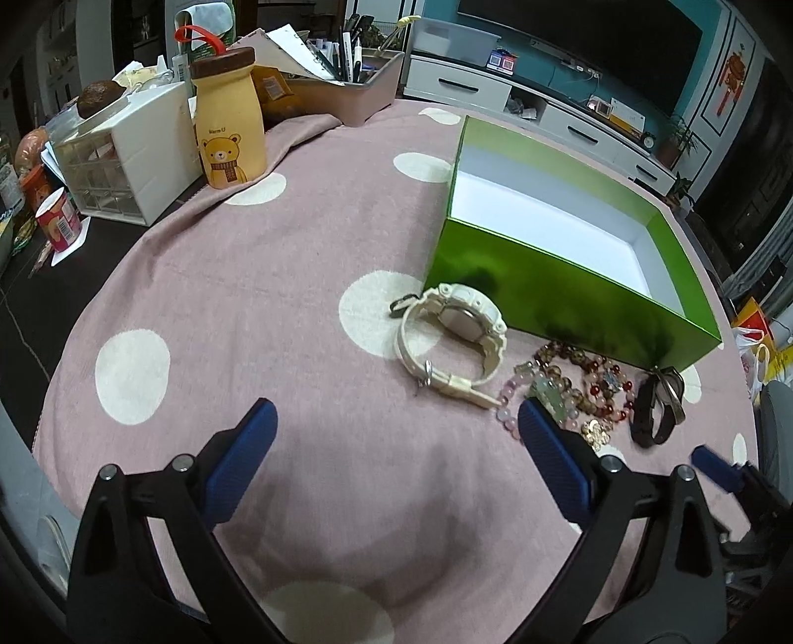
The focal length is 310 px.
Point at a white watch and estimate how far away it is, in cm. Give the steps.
Location: (466, 311)
Edge pixels: (448, 284), (448, 395)
Apparent size = 395 - 284 = 111 px
Physical size: about 6.3 cm
Distance = focal length * physical size / apparent size = 310 * 6.3 / 111 = 17.6 cm
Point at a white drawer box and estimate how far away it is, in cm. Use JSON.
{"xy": [441, 81], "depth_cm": 135.5}
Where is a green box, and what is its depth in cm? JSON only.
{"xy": [557, 285], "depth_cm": 16.5}
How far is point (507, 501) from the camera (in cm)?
14.2
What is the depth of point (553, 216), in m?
0.306
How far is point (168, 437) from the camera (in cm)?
12.9
